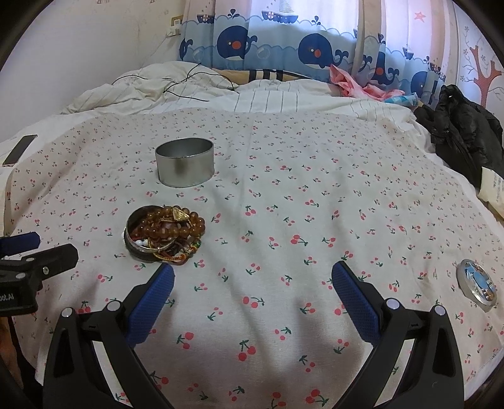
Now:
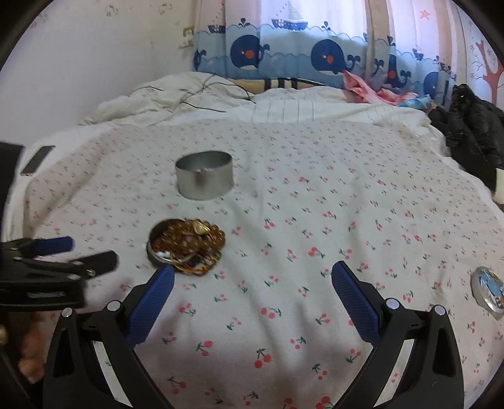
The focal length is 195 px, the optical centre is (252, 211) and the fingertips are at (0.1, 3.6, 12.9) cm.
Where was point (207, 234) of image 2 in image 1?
[186, 221]
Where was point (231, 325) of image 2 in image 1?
[212, 316]
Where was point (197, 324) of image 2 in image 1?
[177, 315]
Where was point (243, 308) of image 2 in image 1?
[224, 298]
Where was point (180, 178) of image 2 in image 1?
[160, 165]
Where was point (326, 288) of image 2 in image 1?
[310, 277]
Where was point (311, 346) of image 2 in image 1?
[296, 336]
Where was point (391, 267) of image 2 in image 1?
[376, 256]
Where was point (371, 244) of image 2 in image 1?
[355, 233]
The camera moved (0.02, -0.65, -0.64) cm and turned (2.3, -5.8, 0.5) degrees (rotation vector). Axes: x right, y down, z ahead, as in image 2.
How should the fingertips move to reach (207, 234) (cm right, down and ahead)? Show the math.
Same point in image 1: (186, 221)
Lens distortion: small
With the camera's turn undone = (186, 221) rotated by (-2.3, 5.8, -0.5) degrees = (207, 229)
Parallax in y = 229 − 234 = -5 px, too small to triangulate
Depth by eye ≈ 22.3 cm
Right of the camera ≈ -5.3 cm
Down from the camera ≈ 2.7 cm
Offset = (right, down, depth) − fingertips = (-5.3, 2.7, 22.3) − (0.1, 3.6, 12.9) = (-5.4, -0.9, 9.4) cm
Would the fingertips close on that exact spot? no
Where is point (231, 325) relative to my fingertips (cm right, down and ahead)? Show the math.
Same point in image 1: (212, 316)
Lens distortion: too large to triangulate
Depth by eye ≈ 14.0 cm
Right of the camera ≈ -1.7 cm
Down from the camera ≈ 9.5 cm
Offset = (right, down, depth) − fingertips = (-1.7, 9.5, 14.0) − (0.1, 3.6, 12.9) = (-1.8, 5.9, 1.1) cm
Would the fingertips close on that exact spot? no
